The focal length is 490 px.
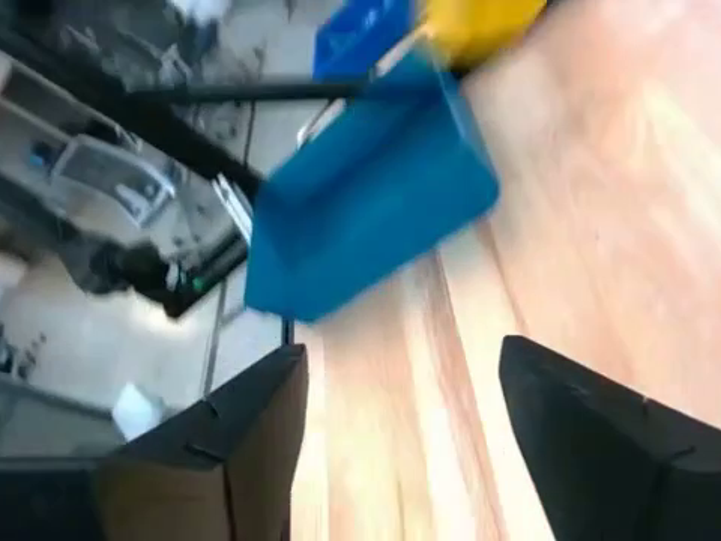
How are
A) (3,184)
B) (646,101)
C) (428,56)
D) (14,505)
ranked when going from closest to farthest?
1. (14,505)
2. (646,101)
3. (428,56)
4. (3,184)

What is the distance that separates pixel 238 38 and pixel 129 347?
9.408ft

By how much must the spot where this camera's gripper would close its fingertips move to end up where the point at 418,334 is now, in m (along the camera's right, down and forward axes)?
(0.035, 0.030, 0.270)

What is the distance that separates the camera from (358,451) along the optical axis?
1.206 feet

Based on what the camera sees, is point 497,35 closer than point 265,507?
No

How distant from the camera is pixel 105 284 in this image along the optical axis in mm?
659

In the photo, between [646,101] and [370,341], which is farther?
[370,341]

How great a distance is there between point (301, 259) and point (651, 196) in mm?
343

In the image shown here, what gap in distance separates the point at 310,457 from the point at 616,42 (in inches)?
15.90

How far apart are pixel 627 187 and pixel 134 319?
141.28 inches

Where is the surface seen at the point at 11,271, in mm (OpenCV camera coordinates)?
(-3041, 7, 4187)

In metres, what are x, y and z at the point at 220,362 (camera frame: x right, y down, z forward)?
(-0.679, 0.448, 2.351)

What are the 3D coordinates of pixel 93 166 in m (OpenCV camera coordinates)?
(-1.781, -0.696, 3.231)

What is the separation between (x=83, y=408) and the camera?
47.81 inches

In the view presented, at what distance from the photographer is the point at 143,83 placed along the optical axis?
0.476 metres

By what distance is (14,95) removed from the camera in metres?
4.002

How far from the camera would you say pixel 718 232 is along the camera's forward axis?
25.7 centimetres

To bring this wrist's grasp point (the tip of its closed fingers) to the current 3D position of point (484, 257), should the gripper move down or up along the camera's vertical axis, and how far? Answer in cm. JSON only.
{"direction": "up", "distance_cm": 2.9}

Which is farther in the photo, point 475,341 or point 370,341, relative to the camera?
point 370,341

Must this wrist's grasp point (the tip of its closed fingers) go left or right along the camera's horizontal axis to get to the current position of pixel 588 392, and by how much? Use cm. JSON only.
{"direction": "right", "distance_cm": 2.6}

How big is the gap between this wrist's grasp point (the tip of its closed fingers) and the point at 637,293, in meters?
0.218

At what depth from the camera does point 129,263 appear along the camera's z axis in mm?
669

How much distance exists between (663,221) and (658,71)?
0.121m

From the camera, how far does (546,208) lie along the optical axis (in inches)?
13.63

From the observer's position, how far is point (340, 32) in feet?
7.589

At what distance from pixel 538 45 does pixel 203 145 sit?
1.152 ft

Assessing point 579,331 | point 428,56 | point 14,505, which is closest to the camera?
point 14,505
